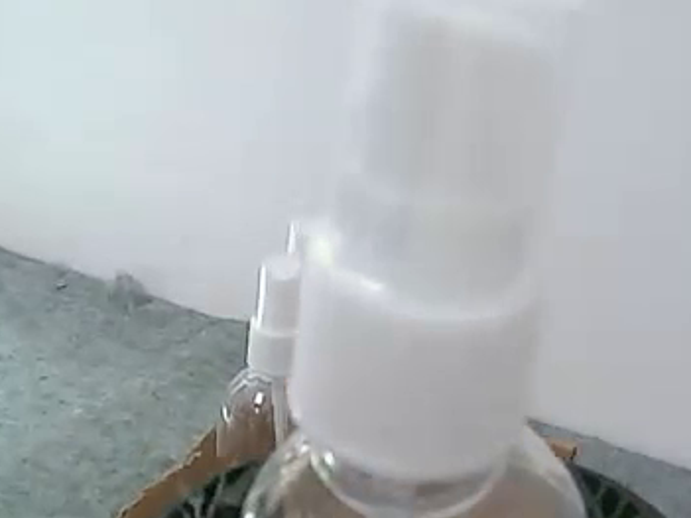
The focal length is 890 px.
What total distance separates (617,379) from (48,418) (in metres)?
0.324

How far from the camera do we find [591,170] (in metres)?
0.488

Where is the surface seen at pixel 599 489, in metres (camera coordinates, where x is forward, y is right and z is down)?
(0.110, 0.032, 0.029)

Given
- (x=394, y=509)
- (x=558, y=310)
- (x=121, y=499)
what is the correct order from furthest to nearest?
(x=558, y=310) → (x=121, y=499) → (x=394, y=509)

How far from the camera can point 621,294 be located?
49.9 cm

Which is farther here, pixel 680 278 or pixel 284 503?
pixel 680 278

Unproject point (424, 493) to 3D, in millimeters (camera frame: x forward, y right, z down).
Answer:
(102, 9, 27)

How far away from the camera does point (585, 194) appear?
0.493 meters

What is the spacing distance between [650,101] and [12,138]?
1.562 feet

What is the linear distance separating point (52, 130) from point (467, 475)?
634mm

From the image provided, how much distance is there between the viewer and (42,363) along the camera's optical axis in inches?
21.94

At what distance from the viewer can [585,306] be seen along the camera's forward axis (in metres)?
0.512

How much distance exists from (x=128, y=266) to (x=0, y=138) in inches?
5.63

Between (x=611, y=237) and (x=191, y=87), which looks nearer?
(x=611, y=237)

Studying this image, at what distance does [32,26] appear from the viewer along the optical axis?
25.96 inches

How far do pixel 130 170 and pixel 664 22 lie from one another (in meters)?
0.379

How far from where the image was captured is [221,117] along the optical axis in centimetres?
60.2

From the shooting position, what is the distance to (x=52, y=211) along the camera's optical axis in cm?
70.3

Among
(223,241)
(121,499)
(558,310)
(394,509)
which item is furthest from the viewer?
(223,241)

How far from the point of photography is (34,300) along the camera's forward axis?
0.643m

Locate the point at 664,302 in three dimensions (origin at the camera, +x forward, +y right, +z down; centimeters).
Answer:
(48.8, 18.0, 2.4)

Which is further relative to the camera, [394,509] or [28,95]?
[28,95]

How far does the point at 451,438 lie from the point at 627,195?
1.354ft
